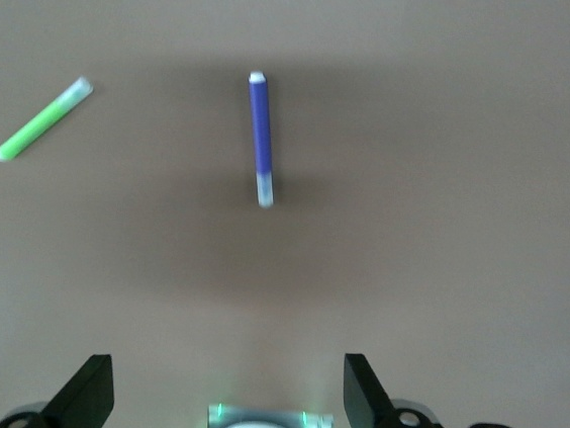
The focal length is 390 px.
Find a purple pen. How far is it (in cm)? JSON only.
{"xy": [258, 89], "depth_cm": 35.7}
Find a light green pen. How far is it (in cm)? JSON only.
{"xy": [81, 88], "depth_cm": 37.3}
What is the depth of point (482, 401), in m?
0.556
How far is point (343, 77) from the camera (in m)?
0.357
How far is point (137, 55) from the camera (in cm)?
36.0
